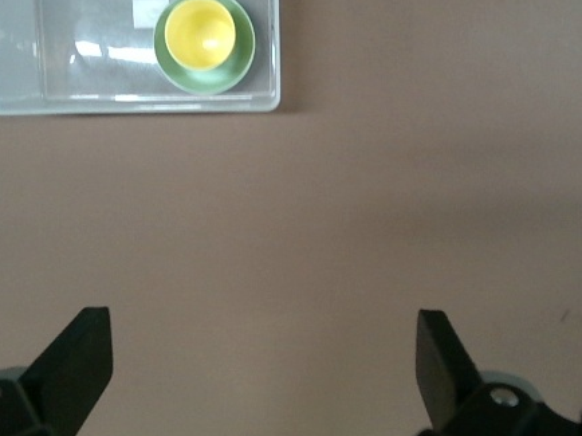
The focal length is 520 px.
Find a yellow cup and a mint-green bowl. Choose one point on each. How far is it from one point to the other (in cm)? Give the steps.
Yellow cup: pixel (201, 26), depth ≈ 58.7 cm
Mint-green bowl: pixel (199, 82), depth ≈ 60.7 cm
Difference across the image ≈ 6.2 cm
Depth difference = 60.7 - 58.7 = 2.0 cm
Straight-line distance = √(difference across the image² + depth difference²) = √(6.2² + 2.0²) = 6.5 cm
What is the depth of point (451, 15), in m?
0.64
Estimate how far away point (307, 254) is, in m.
0.68
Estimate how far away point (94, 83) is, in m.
0.66
